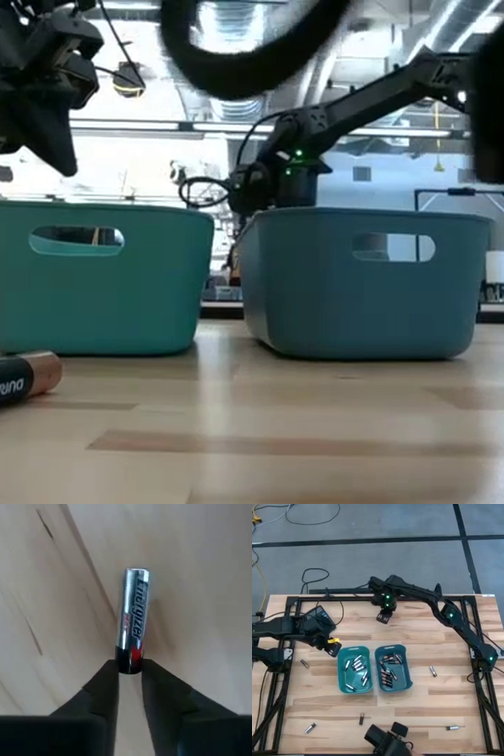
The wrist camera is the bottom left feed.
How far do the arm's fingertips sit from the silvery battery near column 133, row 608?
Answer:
3.1 cm
